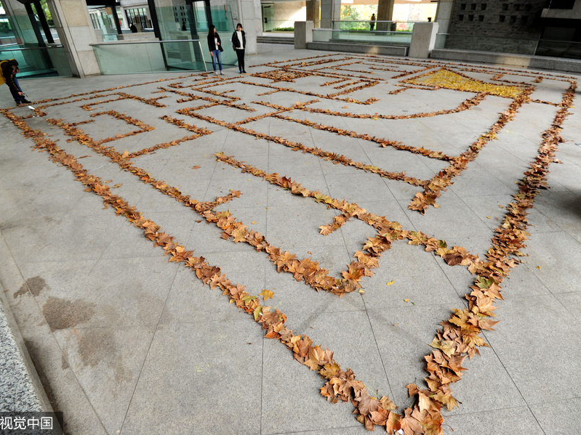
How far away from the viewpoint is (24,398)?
1.71m

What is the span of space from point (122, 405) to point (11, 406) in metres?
0.83

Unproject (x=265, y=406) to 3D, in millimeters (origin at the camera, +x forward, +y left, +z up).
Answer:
(2300, 180, -1372)

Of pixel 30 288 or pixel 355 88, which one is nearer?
pixel 30 288

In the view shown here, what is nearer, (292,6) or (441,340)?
(441,340)

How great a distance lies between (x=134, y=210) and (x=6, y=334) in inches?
113

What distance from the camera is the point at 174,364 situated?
8.53ft

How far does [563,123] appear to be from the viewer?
7899 mm

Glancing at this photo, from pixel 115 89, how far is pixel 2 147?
671cm

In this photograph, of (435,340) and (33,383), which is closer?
(33,383)

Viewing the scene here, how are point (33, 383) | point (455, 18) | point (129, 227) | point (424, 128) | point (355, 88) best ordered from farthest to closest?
point (455, 18) → point (355, 88) → point (424, 128) → point (129, 227) → point (33, 383)

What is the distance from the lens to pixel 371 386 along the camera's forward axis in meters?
2.36

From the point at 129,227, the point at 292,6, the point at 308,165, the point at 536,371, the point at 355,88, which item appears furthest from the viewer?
the point at 292,6

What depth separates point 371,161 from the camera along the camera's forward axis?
5.91 m

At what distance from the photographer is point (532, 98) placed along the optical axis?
10.3 m

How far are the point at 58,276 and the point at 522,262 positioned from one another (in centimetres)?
512

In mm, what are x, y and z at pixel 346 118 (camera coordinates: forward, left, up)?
(8422, -1514, 2646)

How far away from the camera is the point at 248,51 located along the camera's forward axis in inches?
865

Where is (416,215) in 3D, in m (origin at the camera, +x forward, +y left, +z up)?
(4.31, -1.75, 0.03)

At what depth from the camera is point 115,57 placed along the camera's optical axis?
16419 millimetres

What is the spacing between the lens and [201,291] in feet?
10.7

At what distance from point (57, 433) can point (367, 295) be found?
8.16 ft

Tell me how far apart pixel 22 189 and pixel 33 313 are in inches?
133
